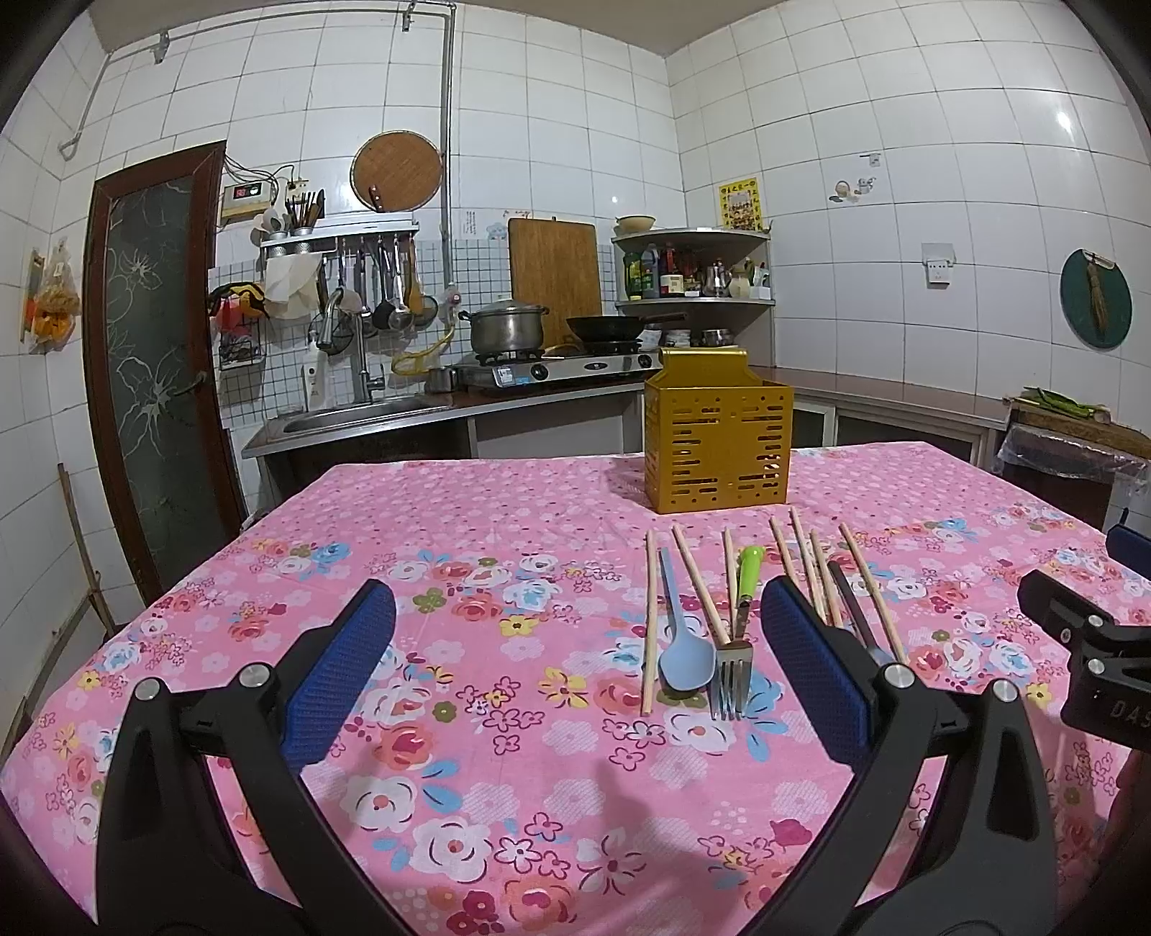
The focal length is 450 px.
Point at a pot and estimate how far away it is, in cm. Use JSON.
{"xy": [505, 326], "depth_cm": 136.4}
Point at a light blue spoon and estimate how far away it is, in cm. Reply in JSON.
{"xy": [689, 658], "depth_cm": 23.5}
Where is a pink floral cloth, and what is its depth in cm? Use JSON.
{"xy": [497, 781], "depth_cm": 16.3}
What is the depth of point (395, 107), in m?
1.274
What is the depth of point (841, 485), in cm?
48.6
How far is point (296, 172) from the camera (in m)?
1.158
